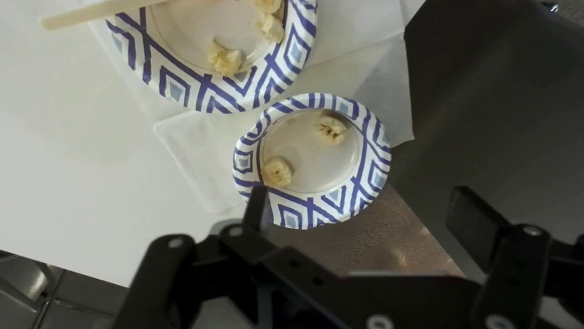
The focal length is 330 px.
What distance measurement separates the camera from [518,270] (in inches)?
3.46

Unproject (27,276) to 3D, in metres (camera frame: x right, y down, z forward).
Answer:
(-1.083, 0.450, 1.360)

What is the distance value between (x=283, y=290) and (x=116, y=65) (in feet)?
0.910

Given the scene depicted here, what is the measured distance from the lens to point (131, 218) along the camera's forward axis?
1.247 feet

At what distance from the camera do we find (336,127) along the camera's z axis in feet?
1.021

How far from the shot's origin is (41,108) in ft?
0.997

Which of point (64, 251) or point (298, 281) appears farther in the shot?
point (64, 251)

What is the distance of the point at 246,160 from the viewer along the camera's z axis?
311 millimetres

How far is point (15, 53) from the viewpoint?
0.278 meters

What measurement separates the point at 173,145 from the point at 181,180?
43 millimetres

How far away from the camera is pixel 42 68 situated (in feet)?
0.937

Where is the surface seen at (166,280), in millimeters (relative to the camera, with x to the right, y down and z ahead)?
(-34, 31, 90)

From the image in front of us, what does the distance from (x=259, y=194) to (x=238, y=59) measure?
0.172 metres

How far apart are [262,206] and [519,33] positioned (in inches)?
27.34

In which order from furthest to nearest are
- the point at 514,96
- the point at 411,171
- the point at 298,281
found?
1. the point at 411,171
2. the point at 514,96
3. the point at 298,281

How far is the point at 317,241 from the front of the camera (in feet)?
4.438

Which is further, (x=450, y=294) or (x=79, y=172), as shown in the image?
(x=79, y=172)

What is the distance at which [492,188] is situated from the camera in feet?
1.737

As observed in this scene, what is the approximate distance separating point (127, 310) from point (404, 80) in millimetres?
300

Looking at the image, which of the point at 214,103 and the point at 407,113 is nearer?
the point at 214,103

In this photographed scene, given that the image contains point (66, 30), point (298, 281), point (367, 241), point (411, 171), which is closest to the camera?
point (298, 281)

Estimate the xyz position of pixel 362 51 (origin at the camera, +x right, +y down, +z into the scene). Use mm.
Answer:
(61, -102, 299)

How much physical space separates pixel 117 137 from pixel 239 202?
0.140m
